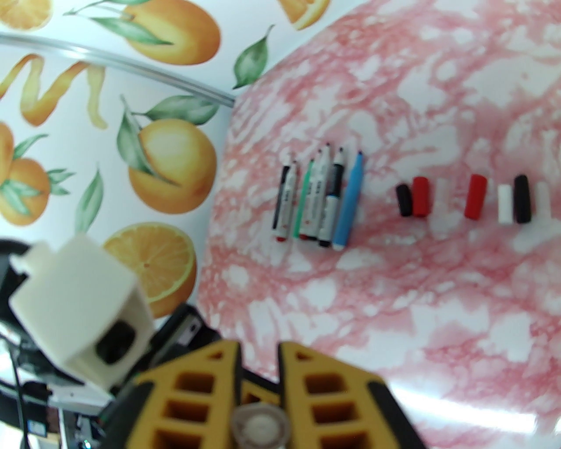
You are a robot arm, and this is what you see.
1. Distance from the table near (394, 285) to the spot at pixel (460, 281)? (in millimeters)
about 75 mm
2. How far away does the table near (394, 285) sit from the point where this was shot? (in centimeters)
about 26.7 cm
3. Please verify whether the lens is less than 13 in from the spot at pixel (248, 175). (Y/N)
N
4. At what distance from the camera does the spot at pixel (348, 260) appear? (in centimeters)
about 33.0 cm
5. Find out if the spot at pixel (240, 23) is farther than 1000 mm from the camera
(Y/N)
N
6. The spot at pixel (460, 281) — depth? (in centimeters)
about 20.4 cm
